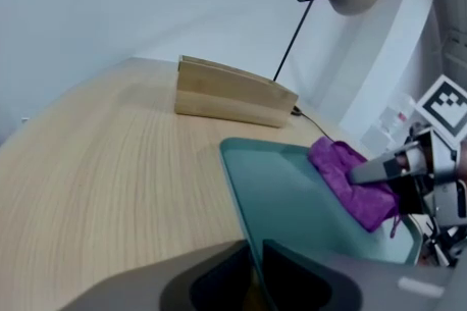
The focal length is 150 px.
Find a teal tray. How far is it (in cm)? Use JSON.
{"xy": [286, 203], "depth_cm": 16.0}
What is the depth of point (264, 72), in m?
0.793
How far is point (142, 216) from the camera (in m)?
0.098
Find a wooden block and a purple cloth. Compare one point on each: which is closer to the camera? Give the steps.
Wooden block: at (211, 89), depth ~ 21.2 cm
Purple cloth: at (369, 203), depth ~ 16.8 cm
Compare the depths: 16.8 < 21.2
Closer: purple cloth
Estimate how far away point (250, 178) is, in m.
0.173
